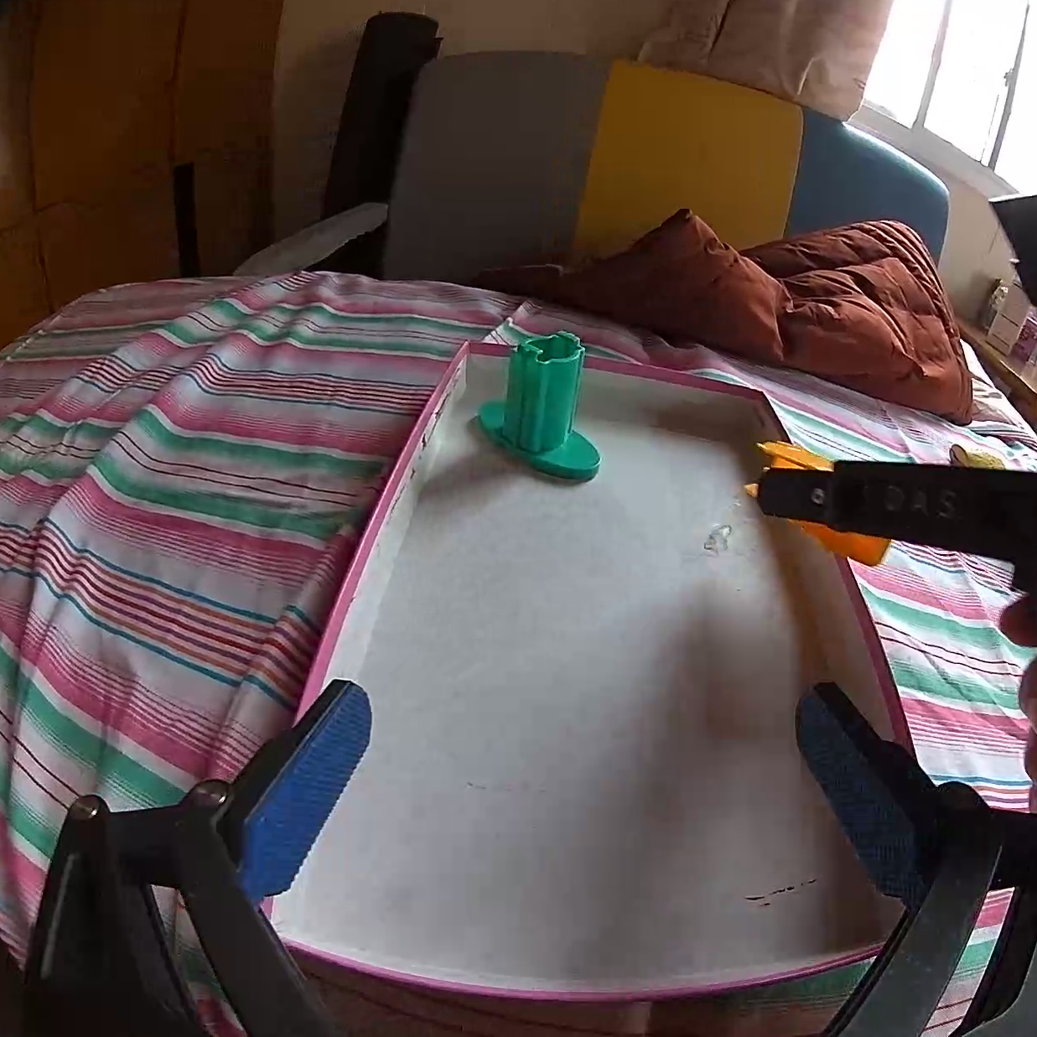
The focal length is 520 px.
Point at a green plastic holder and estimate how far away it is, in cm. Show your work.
Position in the image: (532, 426)
Endpoints: (525, 341), (544, 472)
Apparent span = √((544 - 525)² + (472 - 341)²) = 132 px
Actual span ≈ 6.4 cm
Depth = focal length · actual span / apparent span = 520 · 6.4 / 132 = 25.2 cm
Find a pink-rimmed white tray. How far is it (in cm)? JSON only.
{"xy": [583, 804], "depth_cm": 14.4}
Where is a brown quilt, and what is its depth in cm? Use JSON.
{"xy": [848, 304], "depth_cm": 42.1}
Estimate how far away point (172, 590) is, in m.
0.171
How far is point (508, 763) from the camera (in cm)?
15.0
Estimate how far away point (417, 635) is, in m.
0.177
